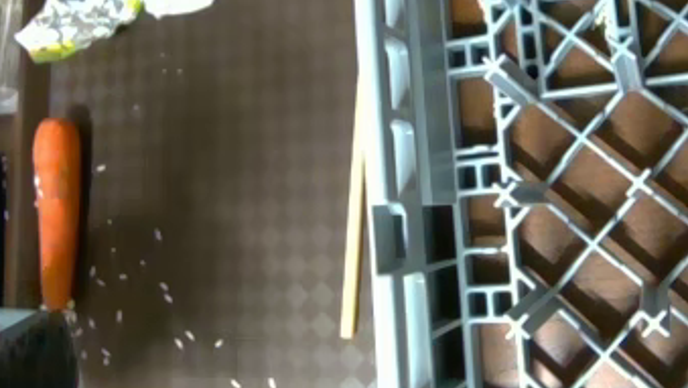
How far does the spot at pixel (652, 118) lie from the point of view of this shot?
31.6 cm.
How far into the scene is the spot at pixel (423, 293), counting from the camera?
30.8 cm.
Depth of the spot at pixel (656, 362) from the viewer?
31.9 cm.
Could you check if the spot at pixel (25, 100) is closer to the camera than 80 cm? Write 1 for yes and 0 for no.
1
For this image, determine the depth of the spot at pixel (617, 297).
32.6 cm.
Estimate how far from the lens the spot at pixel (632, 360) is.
32.3 cm.
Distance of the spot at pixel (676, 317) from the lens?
31.4 cm.
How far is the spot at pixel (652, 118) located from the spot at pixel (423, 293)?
14.5 cm.
